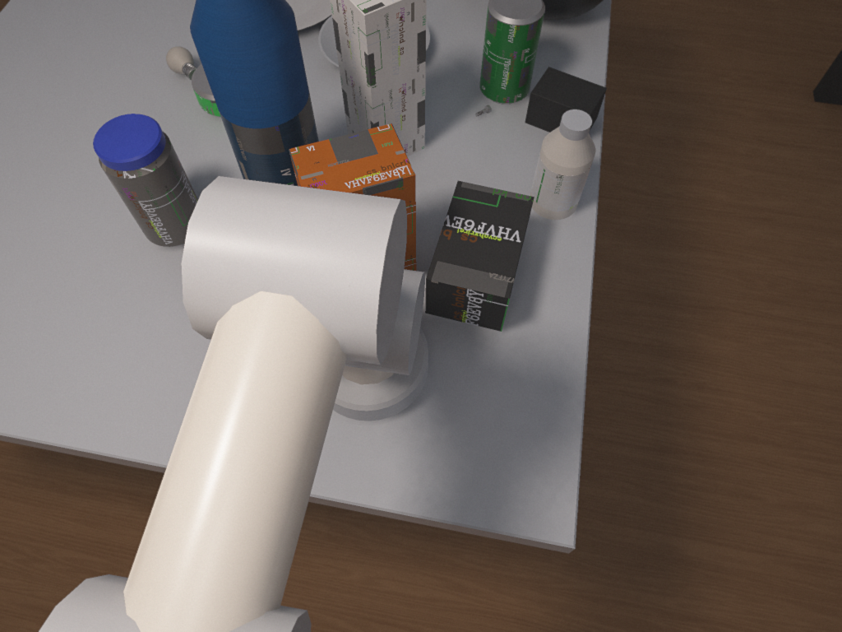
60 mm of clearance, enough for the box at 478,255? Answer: nope
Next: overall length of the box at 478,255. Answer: Roughly 143 mm at its longest.
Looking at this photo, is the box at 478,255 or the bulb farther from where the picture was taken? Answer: Looks like the bulb.
